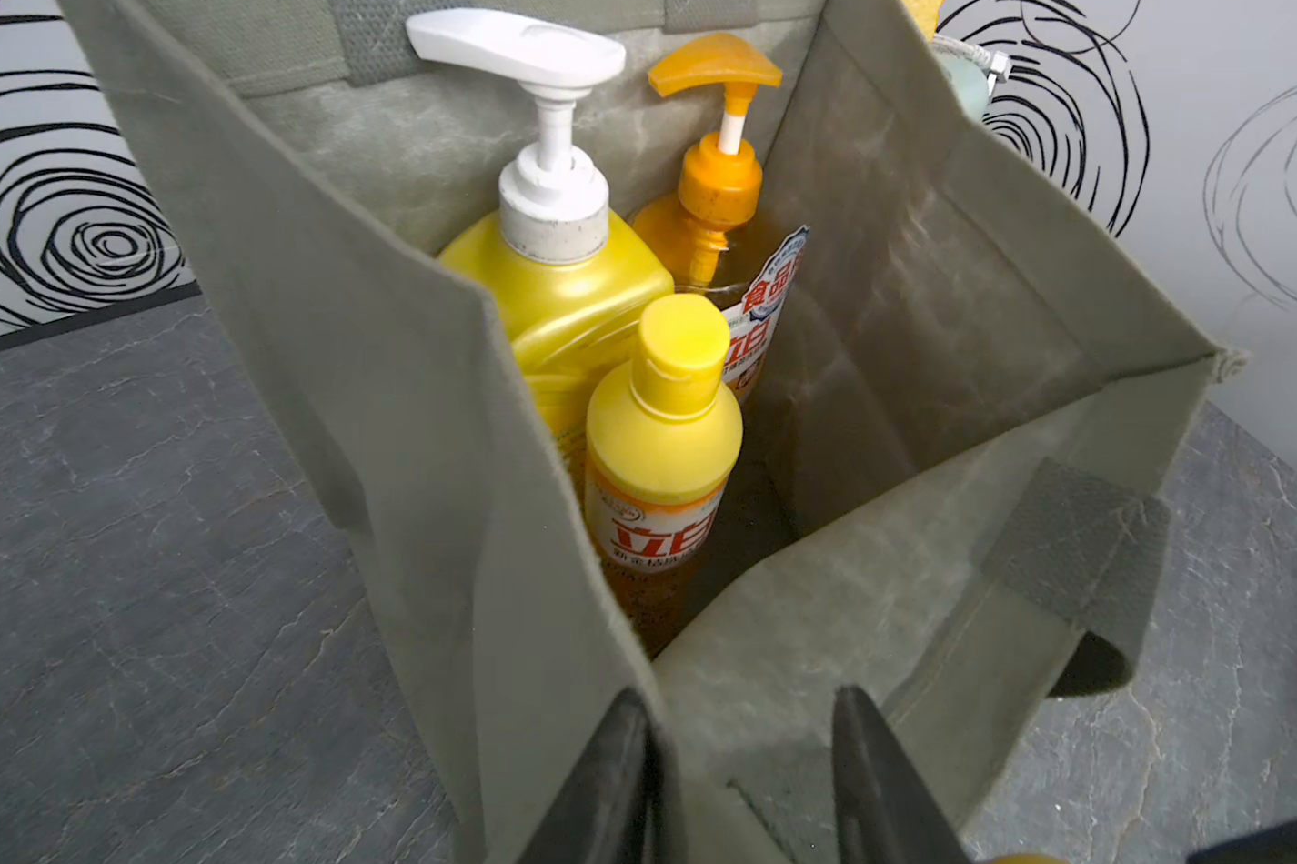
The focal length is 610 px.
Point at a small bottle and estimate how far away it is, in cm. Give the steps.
Position in the image: (663, 416)
Endpoints: (586, 445), (722, 491)
Size in the image = √((722 - 586)² + (491 - 445)²) = 144 px
Real size ≈ 4.8 cm
Distance from the camera = focal length × real size / size in the image = 610 × 4.8 / 144 = 20.3 cm
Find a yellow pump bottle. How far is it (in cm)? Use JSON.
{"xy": [572, 276], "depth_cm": 20.8}
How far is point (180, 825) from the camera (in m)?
0.268
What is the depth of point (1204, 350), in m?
0.173
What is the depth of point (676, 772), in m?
0.086
